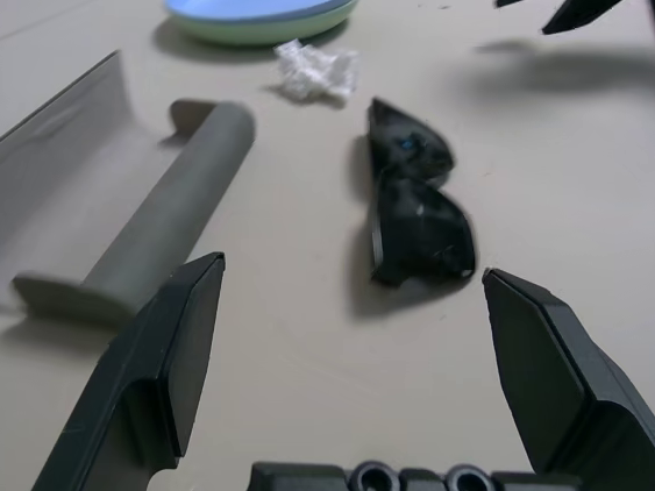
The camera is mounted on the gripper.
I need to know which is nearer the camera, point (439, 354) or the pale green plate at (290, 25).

point (439, 354)

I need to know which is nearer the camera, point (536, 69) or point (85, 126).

point (85, 126)

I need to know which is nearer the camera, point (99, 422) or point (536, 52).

point (99, 422)

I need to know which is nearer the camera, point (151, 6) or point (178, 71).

point (178, 71)

